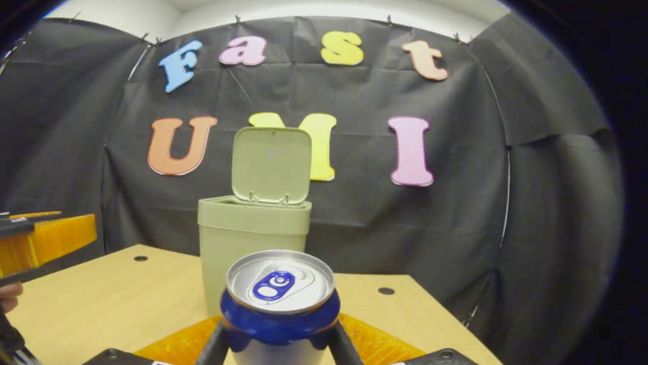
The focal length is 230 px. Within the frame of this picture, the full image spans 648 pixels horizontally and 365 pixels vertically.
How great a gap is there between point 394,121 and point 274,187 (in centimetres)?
56.2

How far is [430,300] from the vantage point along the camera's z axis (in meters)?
0.549

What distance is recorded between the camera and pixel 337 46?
0.881m

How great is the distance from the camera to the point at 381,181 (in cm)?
81.0

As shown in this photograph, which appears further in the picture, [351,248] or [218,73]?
[218,73]

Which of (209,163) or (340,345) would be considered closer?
(340,345)

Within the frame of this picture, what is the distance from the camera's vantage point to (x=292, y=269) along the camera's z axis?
0.111 meters

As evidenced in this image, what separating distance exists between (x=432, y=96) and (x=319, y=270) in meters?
0.964

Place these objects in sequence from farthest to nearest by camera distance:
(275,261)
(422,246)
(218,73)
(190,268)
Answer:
(218,73), (422,246), (190,268), (275,261)

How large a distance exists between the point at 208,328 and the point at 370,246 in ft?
2.515

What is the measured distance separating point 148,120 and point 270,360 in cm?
116.5

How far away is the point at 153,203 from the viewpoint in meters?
0.772

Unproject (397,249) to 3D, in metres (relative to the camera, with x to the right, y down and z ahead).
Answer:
(0.283, 0.271, 0.794)

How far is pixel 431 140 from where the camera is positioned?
2.618 ft

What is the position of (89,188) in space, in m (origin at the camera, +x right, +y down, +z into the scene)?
(-1.040, -0.028, 0.618)

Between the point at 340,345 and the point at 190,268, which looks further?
the point at 190,268

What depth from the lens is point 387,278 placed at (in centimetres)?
73.1

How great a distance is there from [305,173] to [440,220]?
22.67 inches

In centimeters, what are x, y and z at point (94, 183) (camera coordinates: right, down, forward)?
(-103.4, -5.6, 64.9)

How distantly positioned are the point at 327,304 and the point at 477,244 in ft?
3.081

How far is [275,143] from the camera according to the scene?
0.534m

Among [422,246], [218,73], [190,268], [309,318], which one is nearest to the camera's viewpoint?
[309,318]

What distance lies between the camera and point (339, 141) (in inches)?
33.69
